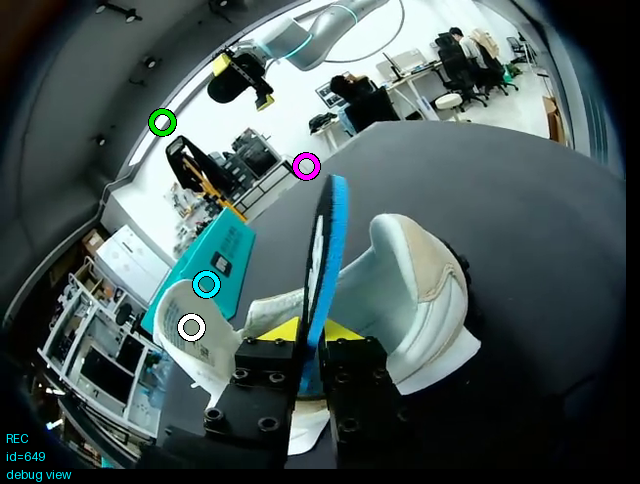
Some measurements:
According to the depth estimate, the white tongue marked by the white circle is 11 cm from the camera.
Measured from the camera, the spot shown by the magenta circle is 291 cm away.
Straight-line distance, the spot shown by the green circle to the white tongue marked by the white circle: 341 cm.
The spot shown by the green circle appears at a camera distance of 209 cm.
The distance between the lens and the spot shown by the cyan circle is 37 cm.
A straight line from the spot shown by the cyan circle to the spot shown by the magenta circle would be 280 cm long.
